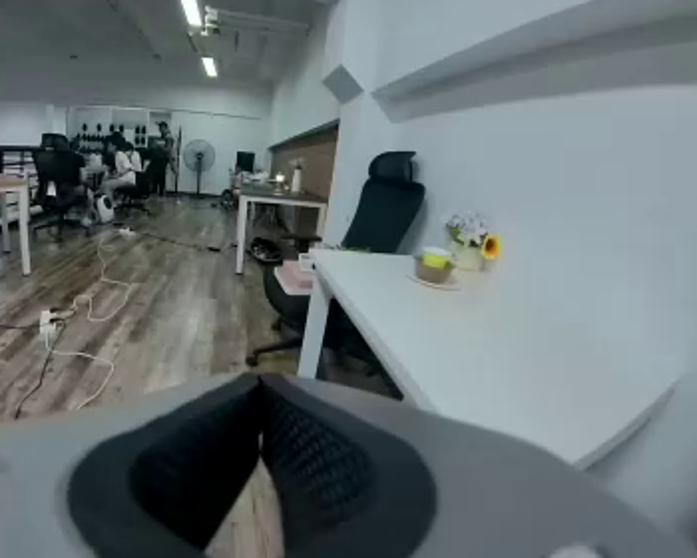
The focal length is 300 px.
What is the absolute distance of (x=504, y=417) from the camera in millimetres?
372

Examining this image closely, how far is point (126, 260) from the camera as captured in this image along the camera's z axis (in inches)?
89.43

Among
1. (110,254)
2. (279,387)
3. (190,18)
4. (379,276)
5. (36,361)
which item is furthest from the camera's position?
(190,18)

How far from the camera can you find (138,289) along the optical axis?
1.876 meters

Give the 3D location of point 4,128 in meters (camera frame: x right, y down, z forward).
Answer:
(-6.075, -2.550, 2.682)

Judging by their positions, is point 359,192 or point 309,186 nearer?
point 359,192

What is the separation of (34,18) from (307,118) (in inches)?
196.02

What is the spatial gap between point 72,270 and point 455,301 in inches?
105.78

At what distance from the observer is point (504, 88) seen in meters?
0.918

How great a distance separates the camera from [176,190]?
15.686ft

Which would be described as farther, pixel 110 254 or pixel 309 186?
pixel 309 186

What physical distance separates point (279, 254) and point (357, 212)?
1.627m

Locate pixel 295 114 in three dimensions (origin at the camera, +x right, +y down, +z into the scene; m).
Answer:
(-0.633, -2.222, 3.653)

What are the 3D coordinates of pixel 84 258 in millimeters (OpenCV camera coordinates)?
(-2369, -105, 2060)

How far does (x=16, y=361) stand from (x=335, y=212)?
2.006 meters

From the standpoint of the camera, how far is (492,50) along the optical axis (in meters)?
0.835

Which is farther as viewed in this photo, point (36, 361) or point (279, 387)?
point (36, 361)

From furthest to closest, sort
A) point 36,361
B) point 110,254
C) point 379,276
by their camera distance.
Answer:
point 110,254, point 36,361, point 379,276

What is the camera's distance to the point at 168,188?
4.694 m

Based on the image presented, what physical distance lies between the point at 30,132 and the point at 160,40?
3.031m

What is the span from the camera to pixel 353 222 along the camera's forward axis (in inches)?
67.20

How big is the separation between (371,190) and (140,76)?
17.297 ft

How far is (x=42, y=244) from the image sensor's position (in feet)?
6.612
